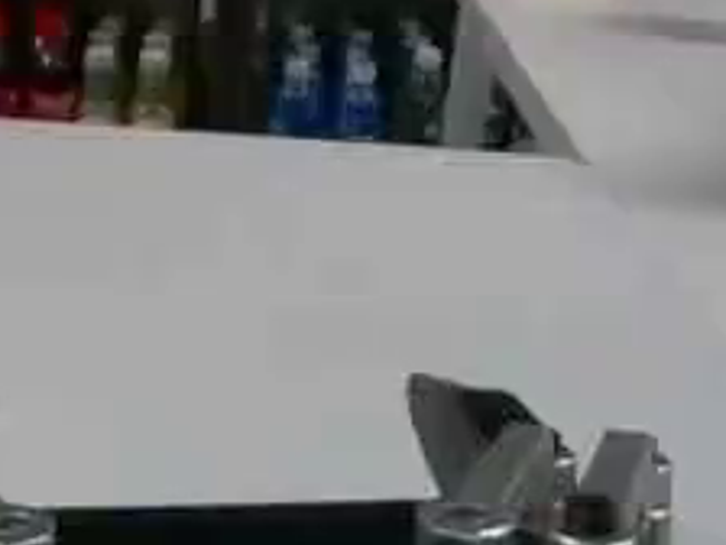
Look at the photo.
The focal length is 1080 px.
Question: Need to know the nearer one: pixel (364,381) or pixel (111,215).
Answer: Pixel (364,381).

Question: Estimate the real-world distance between pixel (364,381) and pixel (679,267).
Answer: 187 millimeters.

Question: Of pixel (299,53) and pixel (364,339), which has the smaller depth?
Answer: Pixel (364,339).

